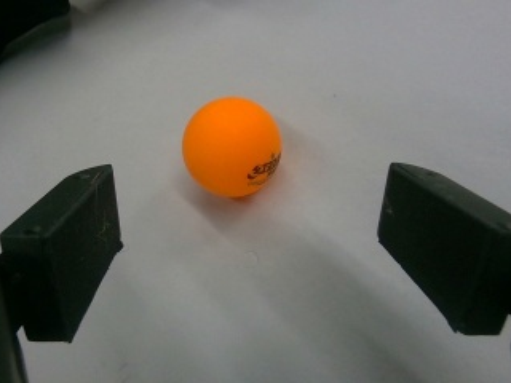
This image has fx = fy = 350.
I need the width of the orange ball at <230, 136>. Use meters. A rough figure will do. Just the number.
0.04

